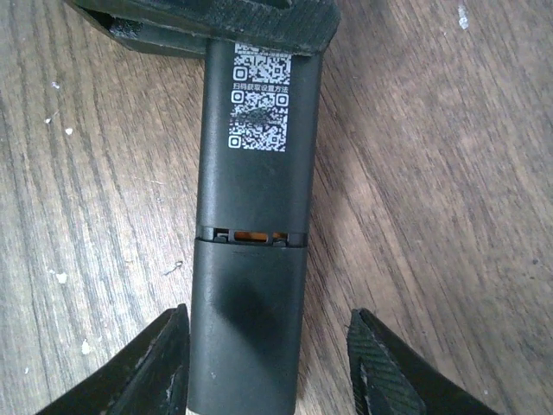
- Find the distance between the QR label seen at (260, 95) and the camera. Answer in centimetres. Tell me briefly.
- The QR label seen at (260, 95) appears at a camera distance of 10.9 cm.
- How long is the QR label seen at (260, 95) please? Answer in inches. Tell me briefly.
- Physically, the QR label seen at (260, 95) is about 1.3 in in length.
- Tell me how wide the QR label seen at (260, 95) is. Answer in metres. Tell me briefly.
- To fit around the QR label seen at (260, 95), the fingers should spread 0.019 m.
